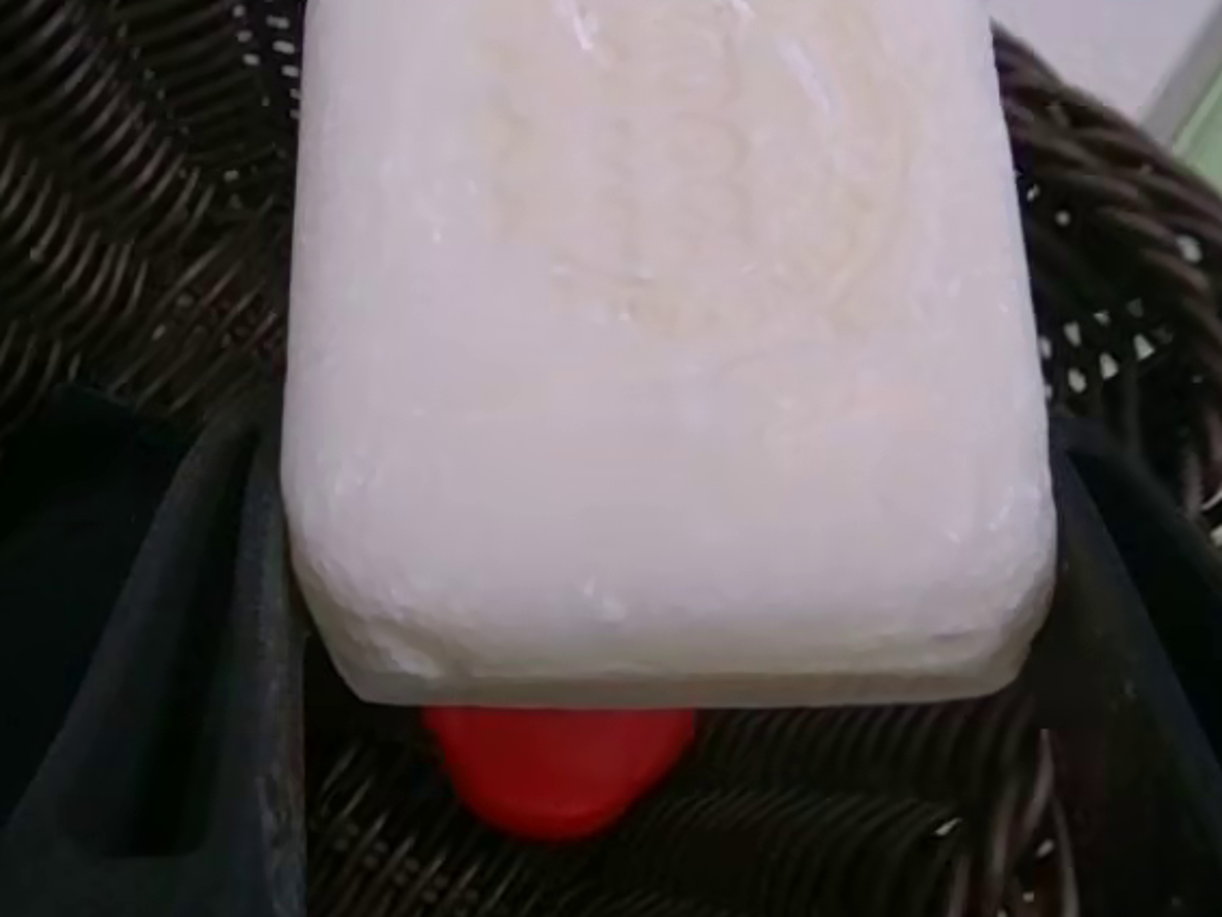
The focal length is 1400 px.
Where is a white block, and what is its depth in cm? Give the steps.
Location: (669, 422)
Endpoints: (297, 224), (1015, 224)
Size in pixels = 1015 - 297 = 718 px
True size ≈ 6.0 cm
Depth = focal length × true size / size in pixels = 1400 × 6.0 / 718 = 11.7 cm
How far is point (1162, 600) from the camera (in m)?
0.109
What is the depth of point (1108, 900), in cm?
10.2
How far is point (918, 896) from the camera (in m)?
0.158
